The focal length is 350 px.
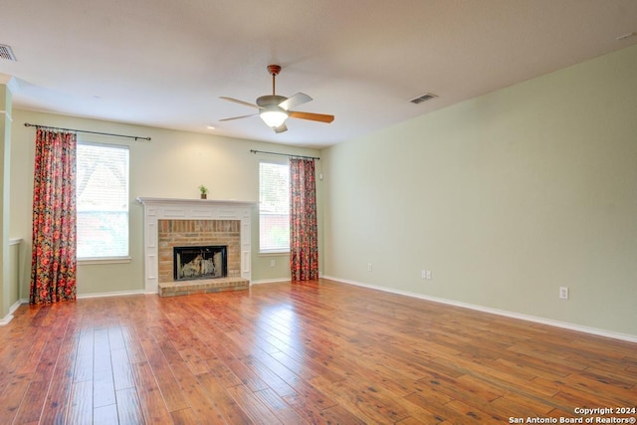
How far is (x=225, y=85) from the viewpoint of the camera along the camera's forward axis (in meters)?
4.27

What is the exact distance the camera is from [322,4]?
2.72 metres

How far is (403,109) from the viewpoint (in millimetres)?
5219

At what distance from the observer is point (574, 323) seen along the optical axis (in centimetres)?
373

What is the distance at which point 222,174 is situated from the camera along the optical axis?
671 cm

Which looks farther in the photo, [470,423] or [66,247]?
[66,247]

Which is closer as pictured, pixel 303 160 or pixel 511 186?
pixel 511 186

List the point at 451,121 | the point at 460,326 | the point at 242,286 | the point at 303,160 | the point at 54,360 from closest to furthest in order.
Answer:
1. the point at 54,360
2. the point at 460,326
3. the point at 451,121
4. the point at 242,286
5. the point at 303,160

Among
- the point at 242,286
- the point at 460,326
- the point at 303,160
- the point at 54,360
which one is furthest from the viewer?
the point at 303,160

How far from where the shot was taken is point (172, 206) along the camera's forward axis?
607 cm

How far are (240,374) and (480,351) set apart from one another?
2052 millimetres

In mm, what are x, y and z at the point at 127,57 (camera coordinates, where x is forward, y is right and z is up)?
(3561, -1943, 1583)

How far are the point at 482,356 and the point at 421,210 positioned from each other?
9.35 ft

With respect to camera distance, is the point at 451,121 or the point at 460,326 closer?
the point at 460,326

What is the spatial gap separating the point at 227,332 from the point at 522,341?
2.90 meters

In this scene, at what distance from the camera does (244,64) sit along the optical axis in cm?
373

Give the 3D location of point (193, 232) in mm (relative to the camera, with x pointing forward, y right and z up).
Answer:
(6312, -2257, -360)

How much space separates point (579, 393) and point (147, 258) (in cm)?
583

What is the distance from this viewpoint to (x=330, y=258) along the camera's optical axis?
24.6ft

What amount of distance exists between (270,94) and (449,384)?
150 inches

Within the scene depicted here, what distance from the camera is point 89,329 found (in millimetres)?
3770

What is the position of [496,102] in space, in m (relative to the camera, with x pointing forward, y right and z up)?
(4.51, 2.29, 1.43)

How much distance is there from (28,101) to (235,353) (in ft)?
15.2
